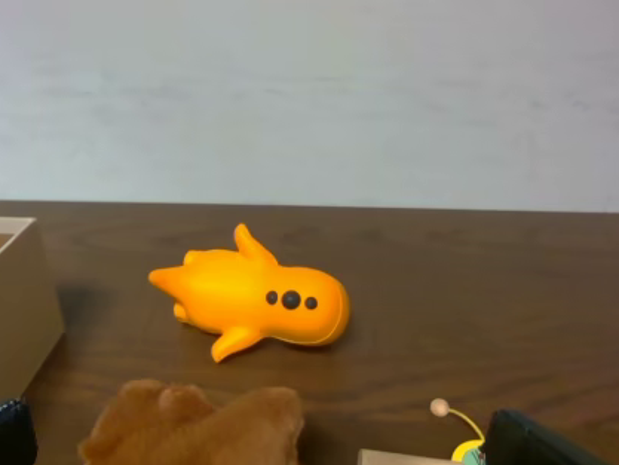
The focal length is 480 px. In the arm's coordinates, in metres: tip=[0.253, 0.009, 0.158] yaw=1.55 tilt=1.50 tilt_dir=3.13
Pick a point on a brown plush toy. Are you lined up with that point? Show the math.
Brown plush toy: pixel (193, 455)
Where the gripper would land if lowered vertically: below the picture
Gap right in the picture ~ -0.034 m
Gap up in the picture ~ 0.076 m
Picture right, in the arm's axes = (cos(yaw), sin(yaw)) = (cos(1.55), sin(1.55)) = (0.021, 1.000)
Picture up, in the arm's axes = (-sin(yaw), cos(yaw)) = (-1.000, 0.021)
Move = gap right * picture right + gap up * picture up = -0.034 * (0.021, 1.000) + 0.076 * (-1.000, 0.021) = (-0.077, -0.032) m
New position = tip + move = (0.253, 0.009) + (-0.077, -0.032) = (0.176, -0.023) m
Length of the move = sqrt((-0.077)**2 + (-0.032)**2) = 0.083 m
Lined up (within 0.02 m)? 0.083 >= 0.02, so no
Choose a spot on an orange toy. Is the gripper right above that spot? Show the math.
Orange toy: pixel (259, 297)
Where the gripper would land if lowered vertically: below the picture
Gap right in the picture ~ -0.006 m
Gap up in the picture ~ 0.224 m
Picture right, in the arm's axes = (cos(yaw), sin(yaw)) = (cos(1.55), sin(1.55)) = (0.021, 1.000)
Picture up, in the arm's axes = (-sin(yaw), cos(yaw)) = (-1.000, 0.021)
Move = gap right * picture right + gap up * picture up = -0.006 * (0.021, 1.000) + 0.224 * (-1.000, 0.021) = (-0.224, -0.001) m
New position = tip + move = (0.253, 0.009) + (-0.224, -0.001) = (0.029, 0.008) m
Length of the move = sqrt((-0.224)**2 + (-0.001)**2) = 0.224 m
Lined up (within 0.02 m)? 0.224 >= 0.02, so no
